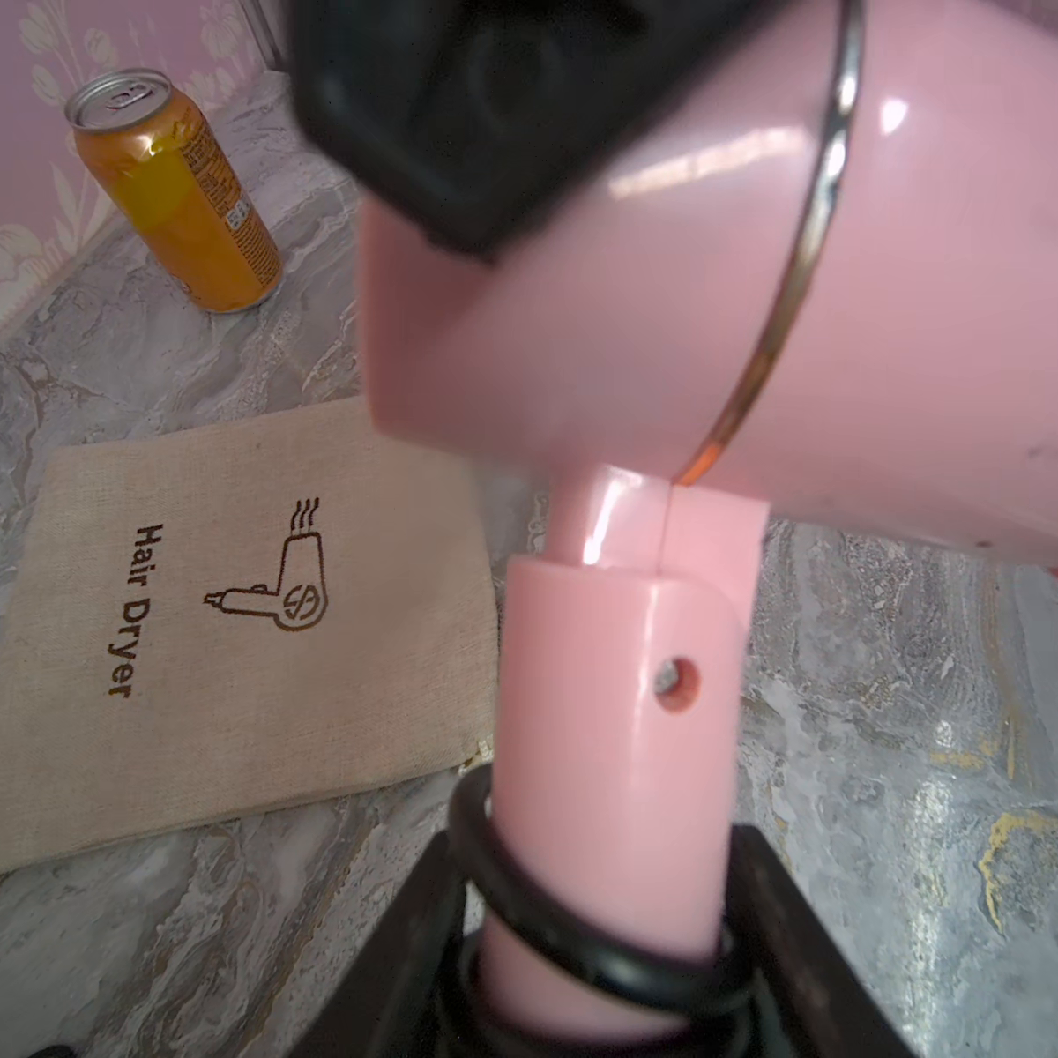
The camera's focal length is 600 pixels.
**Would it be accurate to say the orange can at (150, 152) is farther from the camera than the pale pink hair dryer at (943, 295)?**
yes

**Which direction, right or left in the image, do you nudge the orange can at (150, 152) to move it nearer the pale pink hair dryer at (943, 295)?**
right

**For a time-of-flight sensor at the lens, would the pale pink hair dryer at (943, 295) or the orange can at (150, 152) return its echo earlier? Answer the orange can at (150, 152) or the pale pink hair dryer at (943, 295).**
the pale pink hair dryer

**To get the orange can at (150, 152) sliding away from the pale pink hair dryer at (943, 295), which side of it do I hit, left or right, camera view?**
right

